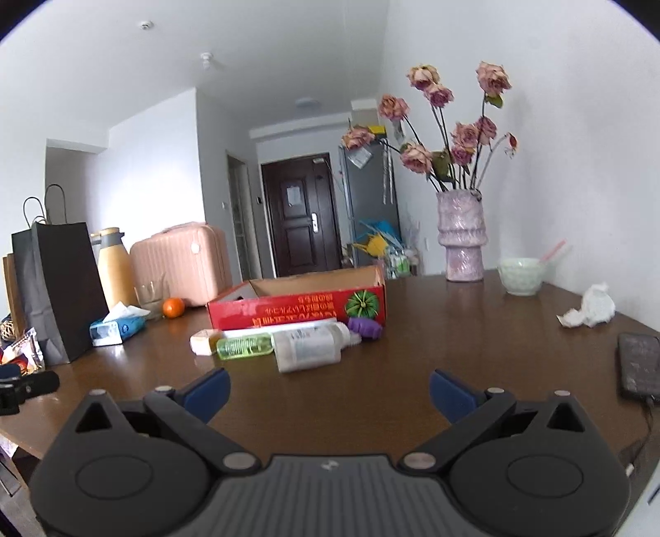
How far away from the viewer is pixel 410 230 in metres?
2.612

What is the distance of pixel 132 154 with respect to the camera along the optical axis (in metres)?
2.700

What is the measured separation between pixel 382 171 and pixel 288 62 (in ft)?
5.120

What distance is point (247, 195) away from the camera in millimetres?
4208

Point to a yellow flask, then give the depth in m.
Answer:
[116,269], 0.818 m

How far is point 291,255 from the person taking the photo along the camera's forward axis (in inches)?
201.04

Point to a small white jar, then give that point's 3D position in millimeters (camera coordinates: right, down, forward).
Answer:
(202, 343), at (-213, 74, 472)

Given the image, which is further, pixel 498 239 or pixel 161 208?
pixel 161 208

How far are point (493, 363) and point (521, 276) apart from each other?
30.8 cm

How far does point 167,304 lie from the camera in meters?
0.751

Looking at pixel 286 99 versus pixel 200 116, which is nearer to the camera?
pixel 200 116

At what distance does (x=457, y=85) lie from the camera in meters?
0.928

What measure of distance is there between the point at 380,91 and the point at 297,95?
1141 millimetres

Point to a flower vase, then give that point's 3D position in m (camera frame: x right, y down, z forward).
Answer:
(460,240), at (0.323, -0.146, 0.714)

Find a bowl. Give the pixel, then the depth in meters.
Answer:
(520, 275), 0.540 meters

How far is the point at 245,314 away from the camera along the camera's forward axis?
1.756 ft

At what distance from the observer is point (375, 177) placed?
310.0cm

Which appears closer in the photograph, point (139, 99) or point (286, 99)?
point (139, 99)

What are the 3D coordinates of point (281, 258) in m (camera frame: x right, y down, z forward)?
(-0.849, -0.679, 5.121)

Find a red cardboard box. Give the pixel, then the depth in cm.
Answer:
(297,312), 52.4 cm

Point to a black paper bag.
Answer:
(58,285)

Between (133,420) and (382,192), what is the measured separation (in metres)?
3.337

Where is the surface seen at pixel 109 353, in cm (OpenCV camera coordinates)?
(-47.7, 11.7, 52.7)
